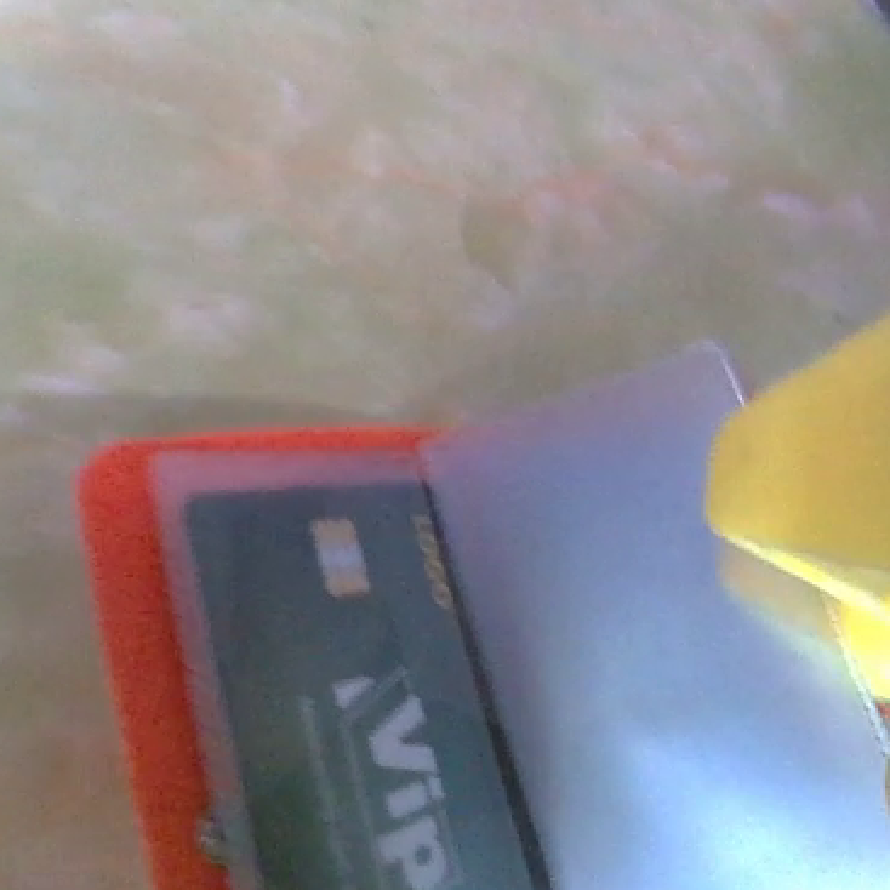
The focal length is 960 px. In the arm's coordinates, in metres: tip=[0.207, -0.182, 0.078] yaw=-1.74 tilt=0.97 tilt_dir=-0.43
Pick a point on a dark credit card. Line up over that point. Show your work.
Dark credit card: at (396, 859)
Where the gripper would land: (330, 710)
Offset right in the image ≈ 0.011 m
Offset up in the image ≈ -0.017 m
Image right, in the arm's axes = (cos(yaw), sin(yaw)) = (cos(-1.74), sin(-1.74)) = (-0.168, -0.986)
Image up, in the arm's axes = (-sin(yaw), cos(yaw)) = (0.986, -0.168)
Move = offset right * image right + offset up * image up = 0.011 * (-0.168, -0.986) + (-0.017) * (0.986, -0.168) = (-0.019, -0.008) m
New position = tip + move = (0.207, -0.182) + (-0.019, -0.008) = (0.188, -0.190) m
Distance to move = sqrt((-0.019)^2 + (-0.008)^2) = 0.021 m
Lined up before moving (within 0.02 m)? 0.021 >= 0.02, so no
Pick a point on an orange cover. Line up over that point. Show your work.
Orange cover: at (132, 595)
Where the gripper would land: (330, 710)
Offset right in the image ≈ -0.026 m
Offset up in the image ≈ 0.013 m
Image right, in the arm's axes = (cos(yaw), sin(yaw)) = (cos(-1.74), sin(-1.74)) = (-0.168, -0.986)
Image up, in the arm's axes = (-sin(yaw), cos(yaw)) = (0.986, -0.168)
Move = offset right * image right + offset up * image up = -0.026 * (-0.168, -0.986) + 0.013 * (0.986, -0.168) = (0.017, 0.023) m
New position = tip + move = (0.207, -0.182) + (0.017, 0.023) = (0.224, -0.159) m
Distance to move = sqrt(0.017^2 + 0.023^2) = 0.029 m
Lined up before moving (within 0.02 m)? 0.029 >= 0.02, so no
